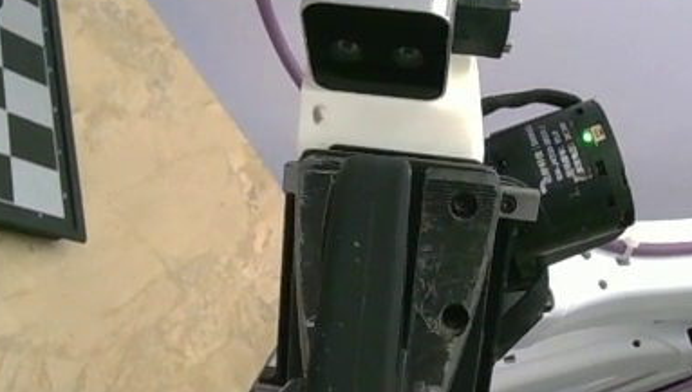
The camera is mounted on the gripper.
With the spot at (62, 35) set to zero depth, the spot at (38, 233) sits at -105 mm.
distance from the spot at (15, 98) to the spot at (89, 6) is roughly 183 mm
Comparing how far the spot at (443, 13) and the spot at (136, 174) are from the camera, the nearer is the spot at (443, 13).
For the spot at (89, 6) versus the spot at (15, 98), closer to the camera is the spot at (15, 98).
